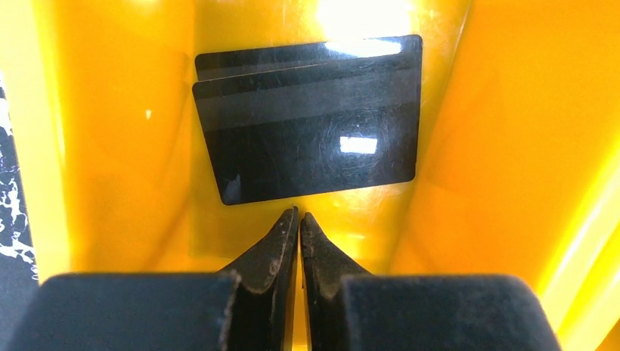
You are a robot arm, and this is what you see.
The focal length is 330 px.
(1) Which sits closer to the camera, the spot at x=9, y=203 or the spot at x=610, y=120, in this frame?
1) the spot at x=610, y=120
2) the spot at x=9, y=203
Solution: 1
(2) In this picture, how far from the camera is the spot at x=478, y=115?
1) 11.5 centimeters
2) 24.8 centimeters
Solution: 1
(3) Which one's further back, the spot at x=615, y=163 or the spot at x=493, y=79?
1) the spot at x=615, y=163
2) the spot at x=493, y=79
Solution: 2
(4) If I'm looking through this camera, how far away is the spot at x=254, y=144?
1) 13.6 centimeters
2) 8.4 centimeters
Solution: 1
(5) What distance separates the spot at x=459, y=135 from the spot at x=610, y=120?
1) 5.2 centimeters
2) 3.2 centimeters
3) 1.9 centimeters
Solution: 1
(6) Is the spot at x=459, y=135 in excess of 20 centimeters from the lens?
1) Yes
2) No
Solution: 2
(7) Straight-line distance, the spot at x=615, y=163 to the spot at x=254, y=144?
1) 11.0 centimeters
2) 20.4 centimeters
Solution: 1
